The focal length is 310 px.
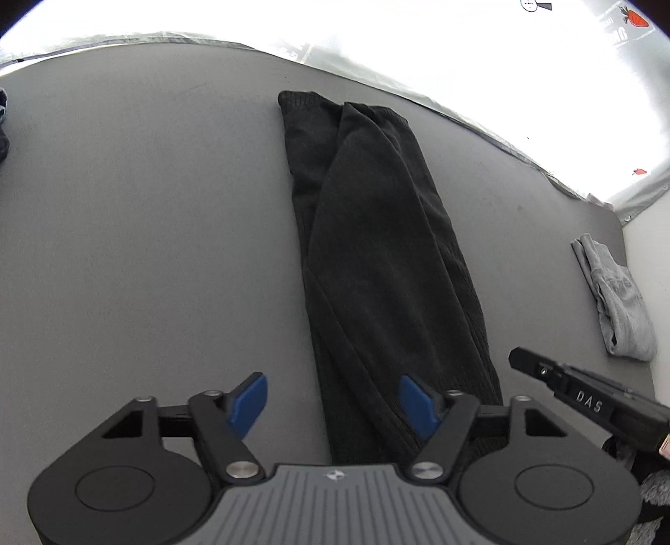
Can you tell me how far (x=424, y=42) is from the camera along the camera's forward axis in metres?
0.332

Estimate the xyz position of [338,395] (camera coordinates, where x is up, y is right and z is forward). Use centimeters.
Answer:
(-5.9, 0.2, 19.6)

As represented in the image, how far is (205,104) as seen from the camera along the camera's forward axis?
0.277 metres

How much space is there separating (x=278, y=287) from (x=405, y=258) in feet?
0.348

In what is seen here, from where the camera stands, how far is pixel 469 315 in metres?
0.268

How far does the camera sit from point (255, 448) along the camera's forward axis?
17.3 centimetres

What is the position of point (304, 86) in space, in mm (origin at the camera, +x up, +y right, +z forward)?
(296, -41, 354)

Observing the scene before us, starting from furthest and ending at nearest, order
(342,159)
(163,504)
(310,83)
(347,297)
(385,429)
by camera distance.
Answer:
(310,83)
(342,159)
(347,297)
(385,429)
(163,504)

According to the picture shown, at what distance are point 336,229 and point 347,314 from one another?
6.9 cm

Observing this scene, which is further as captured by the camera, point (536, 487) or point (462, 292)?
point (462, 292)

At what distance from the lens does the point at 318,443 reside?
18.8 centimetres

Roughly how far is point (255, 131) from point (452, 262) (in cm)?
23.7

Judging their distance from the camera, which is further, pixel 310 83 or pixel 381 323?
pixel 310 83

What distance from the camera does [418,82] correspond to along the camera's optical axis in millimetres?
415

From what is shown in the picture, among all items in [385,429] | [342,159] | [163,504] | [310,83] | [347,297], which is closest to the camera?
[163,504]

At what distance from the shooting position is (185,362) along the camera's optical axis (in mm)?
178

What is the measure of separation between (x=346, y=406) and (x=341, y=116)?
302 mm

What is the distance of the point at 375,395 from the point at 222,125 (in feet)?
0.955

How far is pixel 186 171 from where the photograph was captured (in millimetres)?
234

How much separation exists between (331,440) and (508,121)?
2.006 ft

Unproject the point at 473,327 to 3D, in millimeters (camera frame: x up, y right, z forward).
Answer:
(-21, 126, 264)

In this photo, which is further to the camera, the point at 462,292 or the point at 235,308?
the point at 462,292

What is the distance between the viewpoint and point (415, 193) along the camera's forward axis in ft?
0.851
